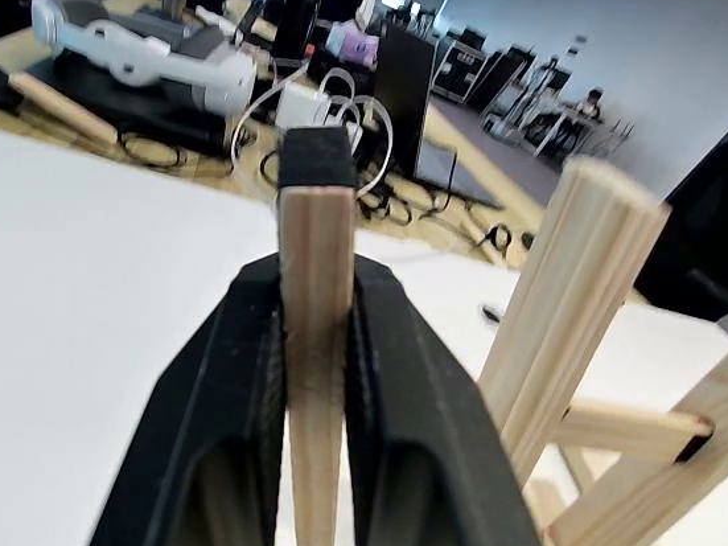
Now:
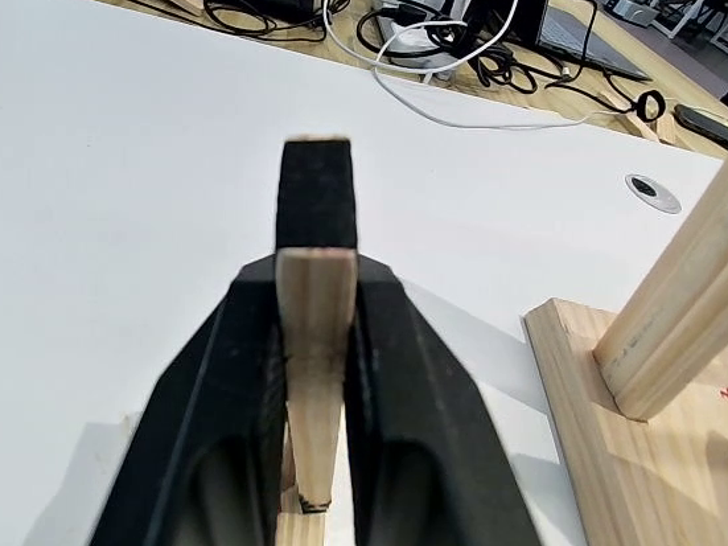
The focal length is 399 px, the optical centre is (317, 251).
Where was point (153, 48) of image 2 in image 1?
[59, 182]
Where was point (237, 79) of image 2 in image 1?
[140, 215]
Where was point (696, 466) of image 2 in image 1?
out of view
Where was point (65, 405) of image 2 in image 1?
out of view
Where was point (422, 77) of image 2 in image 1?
hidden
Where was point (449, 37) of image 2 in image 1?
hidden
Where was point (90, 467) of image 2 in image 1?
out of view
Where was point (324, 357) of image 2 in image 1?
on the gripper
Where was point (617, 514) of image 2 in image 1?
out of view
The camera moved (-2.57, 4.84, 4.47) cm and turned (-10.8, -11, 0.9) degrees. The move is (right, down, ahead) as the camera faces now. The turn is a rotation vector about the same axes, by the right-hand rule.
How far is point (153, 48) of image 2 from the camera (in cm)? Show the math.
Match in image 1: (59, 182)
Lens distortion: small
Corrected for the turn = (59, 182) rotated by (10.8, 11, -0.9) degrees = (146, 115)
Parallax in y = 115 − 48 = 67 px
Pixels from centre = 115 − 251 = -136 px
Depth = (focal length × move down − pixels from centre × move ahead) ÷ parallax = (399 × 4.84 − (-136) × 4.47) ÷ 67 = (1931.16 − (-607.92)) ÷ 67 = 2539.08 ÷ 67 = 37.9 cm
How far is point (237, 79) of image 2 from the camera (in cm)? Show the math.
Match in image 1: (140, 215)
Lens distortion: small
Corrected for the turn = (140, 215) rotated by (10.8, 11, -0.9) degrees = (220, 144)
Parallax in y = 144 − 79 = 65 px
Pixels from centre = 144 − 251 = -107 px
Depth = (focal length × move down − pixels from centre × move ahead) ÷ parallax = (399 × 4.84 − (-107) × 4.47) ÷ 65 = (1931.16 − (-478.29)) ÷ 65 = 2409.45 ÷ 65 = 37.1 cm
